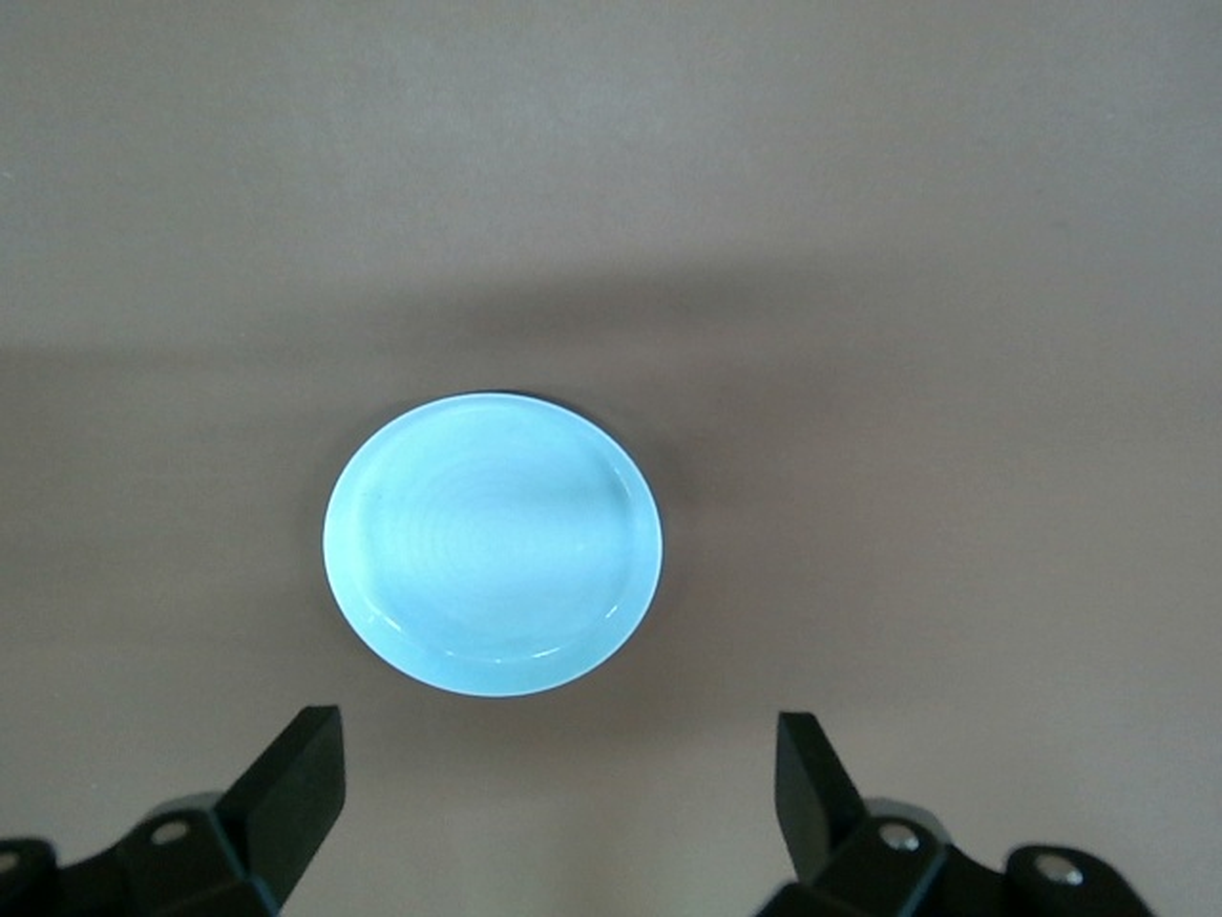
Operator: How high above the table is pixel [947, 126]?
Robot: 0.0 cm
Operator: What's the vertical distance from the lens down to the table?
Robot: 39.0 cm
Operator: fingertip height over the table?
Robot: 25.4 cm
